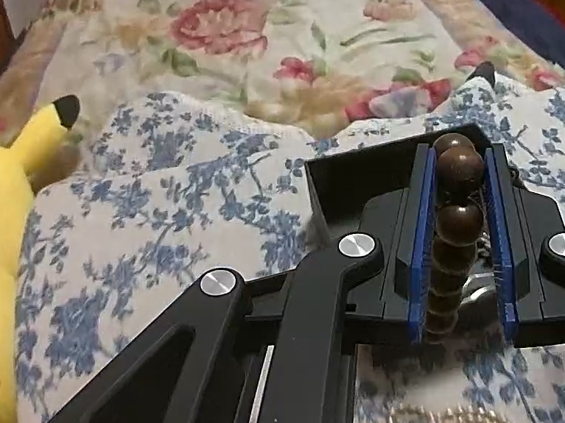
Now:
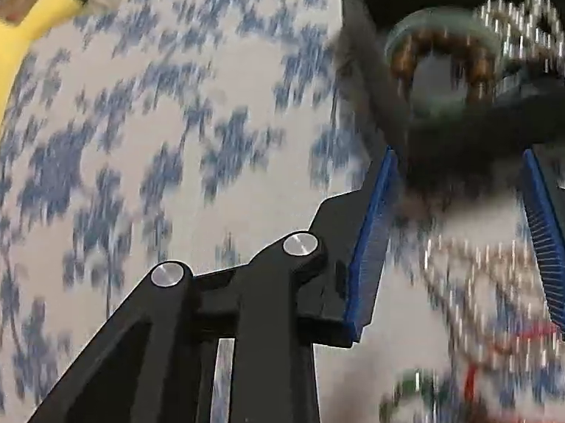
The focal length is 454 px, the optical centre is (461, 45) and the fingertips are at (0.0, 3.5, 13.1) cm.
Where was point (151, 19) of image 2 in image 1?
[142, 194]
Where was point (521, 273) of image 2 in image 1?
out of view
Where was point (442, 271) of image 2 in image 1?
out of view
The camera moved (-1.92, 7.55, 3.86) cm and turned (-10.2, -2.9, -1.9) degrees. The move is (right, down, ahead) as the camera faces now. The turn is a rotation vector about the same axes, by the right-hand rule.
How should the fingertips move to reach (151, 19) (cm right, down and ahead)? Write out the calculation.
Match in image 1: (142, 194)
Lens distortion: too large to triangulate
Depth ≈ 26.6 cm
Right of the camera ≈ -21.9 cm
Down from the camera ≈ -1.8 cm
Offset = (right, down, depth) - fingertips = (-21.9, -1.8, 26.6) - (0.0, 3.5, 13.1) = (-21.9, -5.3, 13.5) cm
Would closing now pinch that exact spot? no
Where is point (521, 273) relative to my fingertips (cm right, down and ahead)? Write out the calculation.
Match in image 1: out of view, so can't triangulate
Depth ≈ 18.2 cm
Right of the camera ≈ 2.7 cm
Down from the camera ≈ 10.1 cm
Offset = (right, down, depth) - fingertips = (2.7, 10.1, 18.2) - (0.0, 3.5, 13.1) = (2.7, 6.6, 5.1) cm
Would closing now pinch that exact spot? no
